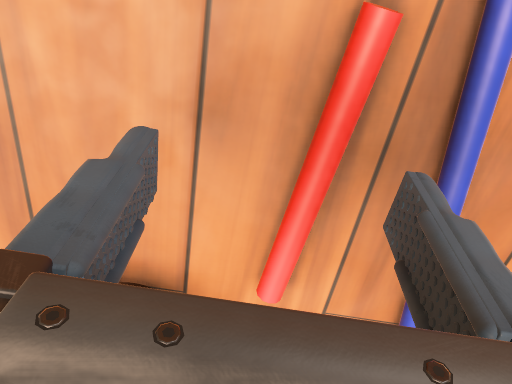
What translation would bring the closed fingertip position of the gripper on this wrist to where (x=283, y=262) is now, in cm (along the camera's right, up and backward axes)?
(0.6, -4.2, -5.2)

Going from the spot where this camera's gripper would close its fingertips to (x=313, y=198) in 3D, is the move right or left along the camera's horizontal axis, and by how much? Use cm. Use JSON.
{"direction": "right", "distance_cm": 1.9}

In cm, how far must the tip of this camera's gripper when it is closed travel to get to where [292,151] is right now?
3.9

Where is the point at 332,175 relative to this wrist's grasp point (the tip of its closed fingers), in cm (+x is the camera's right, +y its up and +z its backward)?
(2.7, 0.3, -2.6)

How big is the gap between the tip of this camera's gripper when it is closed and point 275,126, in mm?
39

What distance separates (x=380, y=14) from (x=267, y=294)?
152mm

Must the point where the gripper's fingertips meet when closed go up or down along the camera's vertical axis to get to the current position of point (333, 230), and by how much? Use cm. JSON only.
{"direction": "down", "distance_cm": 2.6}

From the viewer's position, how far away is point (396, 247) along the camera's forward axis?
0.474ft

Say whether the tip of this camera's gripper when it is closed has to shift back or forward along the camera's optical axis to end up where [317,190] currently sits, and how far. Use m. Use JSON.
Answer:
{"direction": "forward", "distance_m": 0.027}

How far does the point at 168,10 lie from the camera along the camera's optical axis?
0.157m

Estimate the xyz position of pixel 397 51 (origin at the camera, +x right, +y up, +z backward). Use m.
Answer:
(0.059, 0.059, -0.161)

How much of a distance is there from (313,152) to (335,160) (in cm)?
1.0

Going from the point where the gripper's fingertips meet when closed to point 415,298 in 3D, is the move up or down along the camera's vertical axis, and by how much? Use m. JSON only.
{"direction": "down", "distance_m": 0.038}

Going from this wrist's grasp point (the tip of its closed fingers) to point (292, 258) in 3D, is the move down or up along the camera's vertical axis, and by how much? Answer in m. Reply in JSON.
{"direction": "down", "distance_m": 0.040}

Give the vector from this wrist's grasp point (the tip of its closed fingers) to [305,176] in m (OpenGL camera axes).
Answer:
(0.015, 0.003, -0.027)

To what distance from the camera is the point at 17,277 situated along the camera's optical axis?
0.243 feet

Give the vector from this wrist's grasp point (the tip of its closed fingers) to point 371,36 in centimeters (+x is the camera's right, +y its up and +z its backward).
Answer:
(3.5, 5.4, 0.9)

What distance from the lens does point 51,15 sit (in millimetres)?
160

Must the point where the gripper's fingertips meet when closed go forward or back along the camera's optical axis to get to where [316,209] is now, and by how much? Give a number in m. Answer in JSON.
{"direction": "forward", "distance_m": 0.035}
